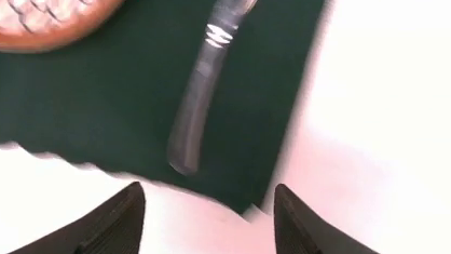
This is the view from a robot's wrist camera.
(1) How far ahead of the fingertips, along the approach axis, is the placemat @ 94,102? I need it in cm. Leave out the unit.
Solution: 16.1
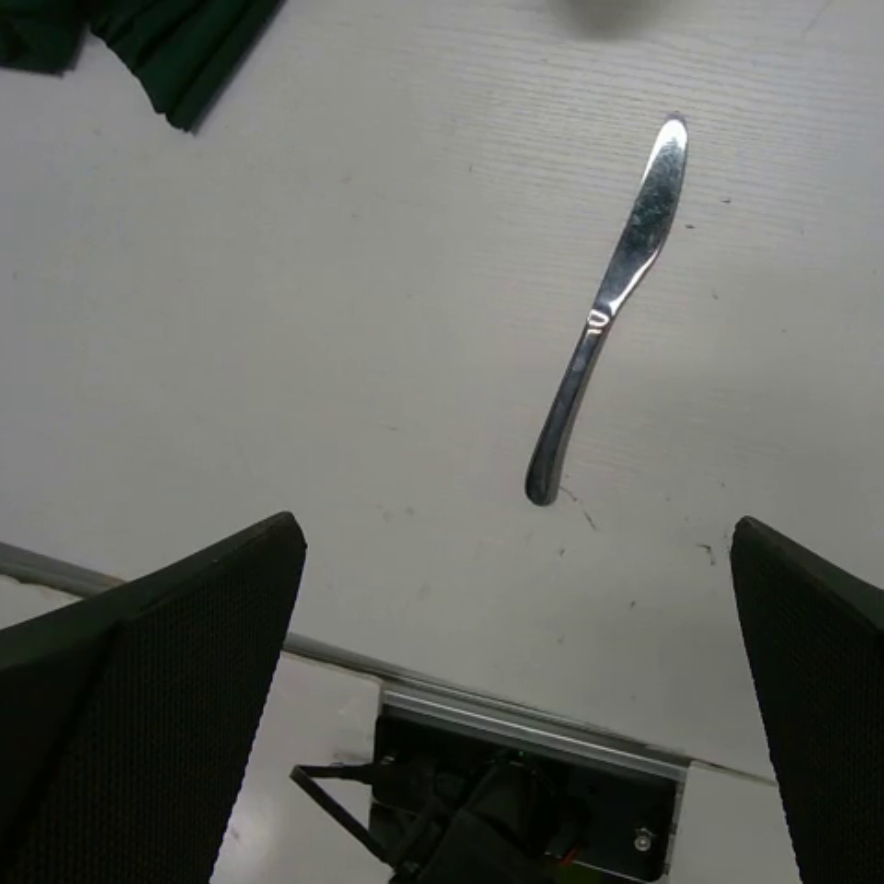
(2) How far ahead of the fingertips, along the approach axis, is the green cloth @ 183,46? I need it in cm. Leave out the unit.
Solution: 37.4
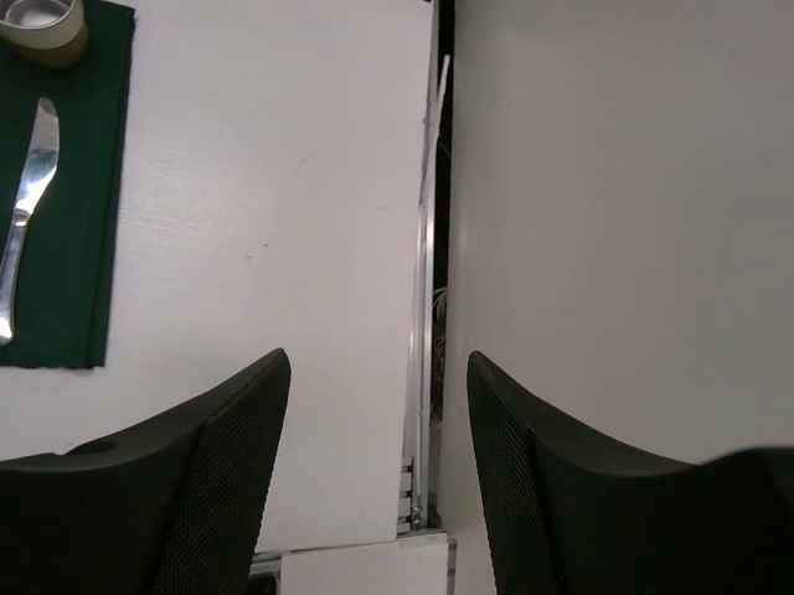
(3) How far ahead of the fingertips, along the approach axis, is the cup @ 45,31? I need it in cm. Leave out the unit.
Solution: 33.4
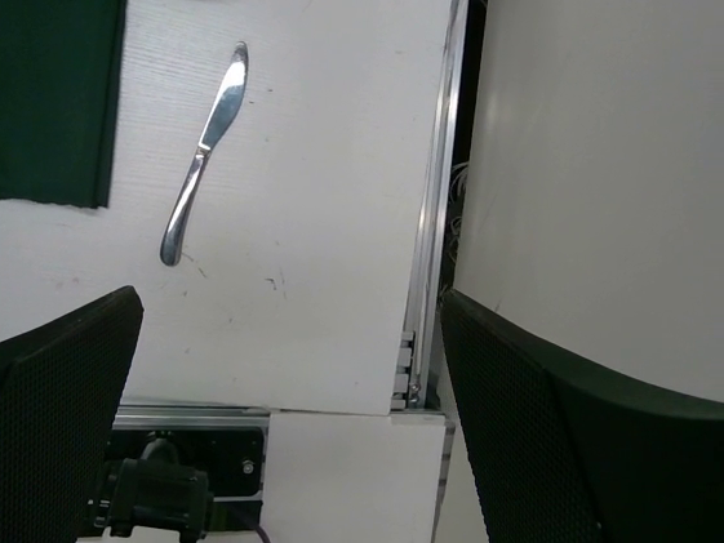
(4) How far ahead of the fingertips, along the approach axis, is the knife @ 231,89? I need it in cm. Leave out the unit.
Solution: 34.0
